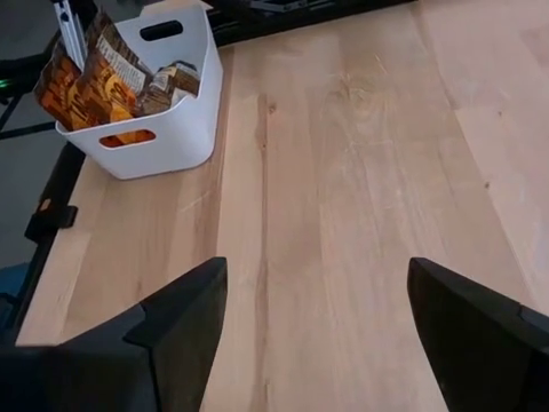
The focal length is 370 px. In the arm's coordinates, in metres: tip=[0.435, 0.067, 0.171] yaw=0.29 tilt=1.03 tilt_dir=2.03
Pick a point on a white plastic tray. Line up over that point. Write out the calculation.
White plastic tray: pixel (162, 144)
Where the gripper would land: (374, 390)
Gap right in the image ~ -0.164 m
Gap up in the image ~ 0.214 m
Image right, in the arm's axes = (cos(yaw), sin(yaw)) = (cos(0.29), sin(0.29)) = (0.958, 0.286)
Image up, in the arm's axes = (-sin(yaw), cos(yaw)) = (-0.286, 0.958)
Move = gap right * image right + gap up * image up = -0.164 * (0.958, 0.286) + 0.214 * (-0.286, 0.958) = (-0.218, 0.158) m
Goal = tip + move = (0.435, 0.067) + (-0.218, 0.158) = (0.217, 0.225) m
Distance to move = sqrt((-0.218)**2 + 0.158**2) = 0.269 m
Lined up before moving (within 0.02 m)? 0.269 >= 0.02, so no
